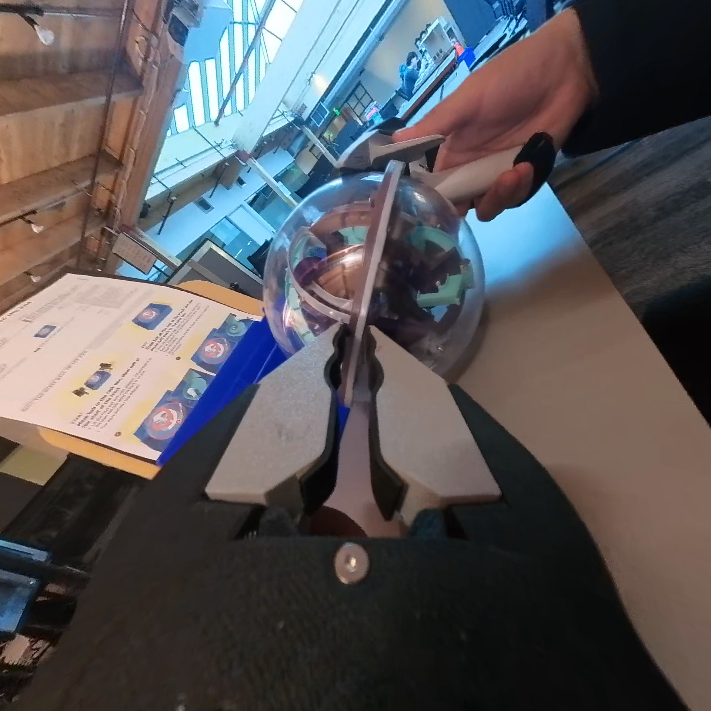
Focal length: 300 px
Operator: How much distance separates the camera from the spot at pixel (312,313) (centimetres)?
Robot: 15.6 cm
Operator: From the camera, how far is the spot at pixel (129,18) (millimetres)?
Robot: 3286 mm
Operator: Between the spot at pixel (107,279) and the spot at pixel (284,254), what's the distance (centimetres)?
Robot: 58.8 cm
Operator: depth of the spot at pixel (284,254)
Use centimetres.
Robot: 17.0 cm
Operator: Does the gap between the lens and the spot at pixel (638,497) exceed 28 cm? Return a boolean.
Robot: false
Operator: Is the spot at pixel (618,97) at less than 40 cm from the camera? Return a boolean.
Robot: true
